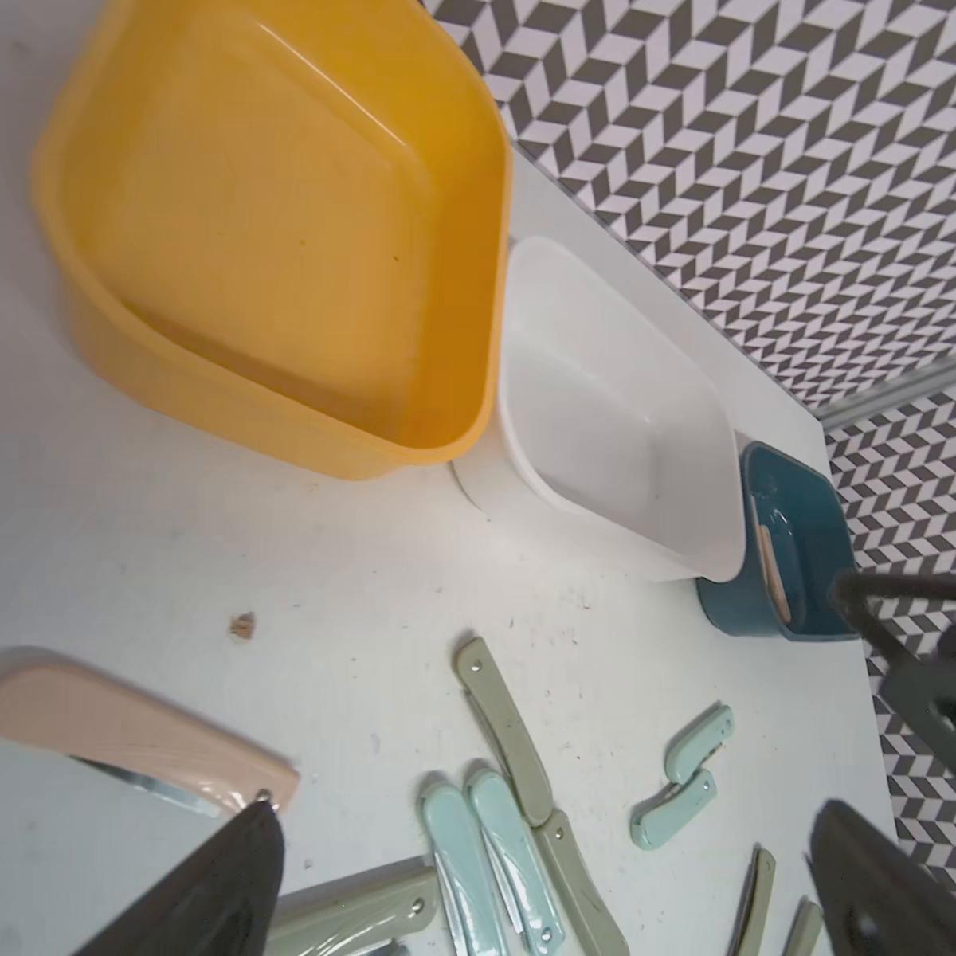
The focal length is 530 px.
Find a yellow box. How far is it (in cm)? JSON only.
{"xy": [273, 157], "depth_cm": 28.0}
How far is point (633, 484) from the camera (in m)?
0.444
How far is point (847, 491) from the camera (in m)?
0.881
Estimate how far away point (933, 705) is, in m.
0.187
